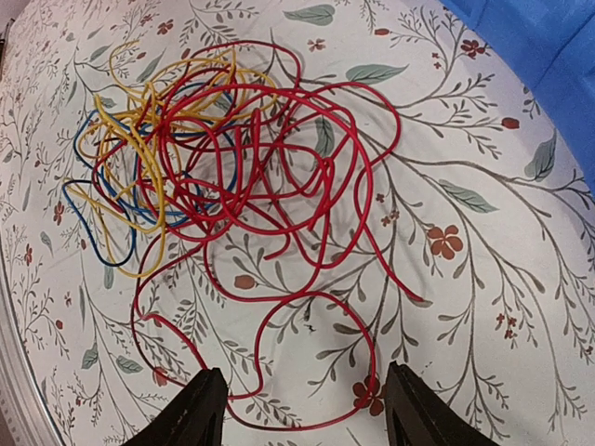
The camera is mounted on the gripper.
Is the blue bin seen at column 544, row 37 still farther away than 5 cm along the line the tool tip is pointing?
No.

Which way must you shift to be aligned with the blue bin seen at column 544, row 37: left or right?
Right.

